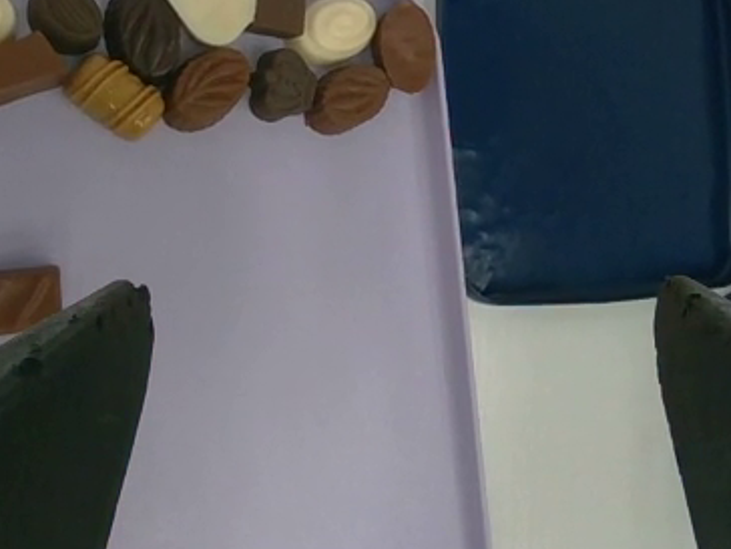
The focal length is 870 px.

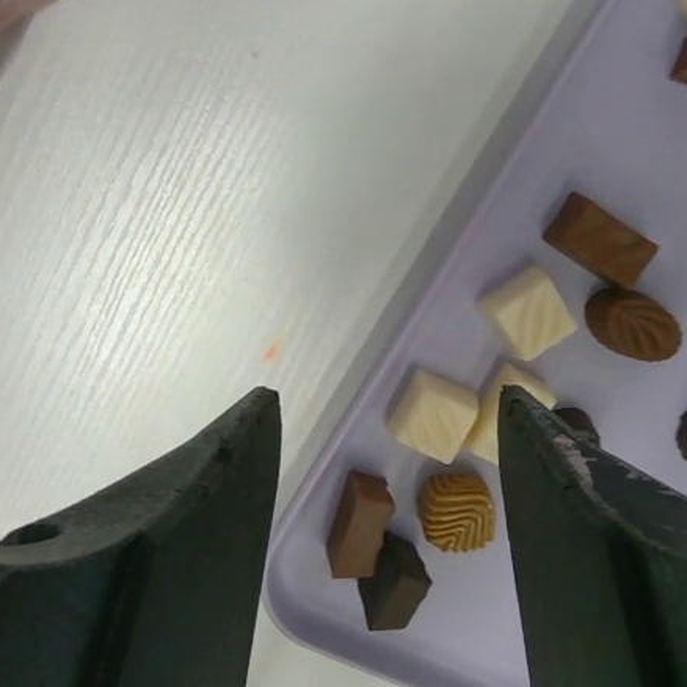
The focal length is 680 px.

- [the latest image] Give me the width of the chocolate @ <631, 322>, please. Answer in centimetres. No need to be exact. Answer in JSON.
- {"estimate_cm": 2}
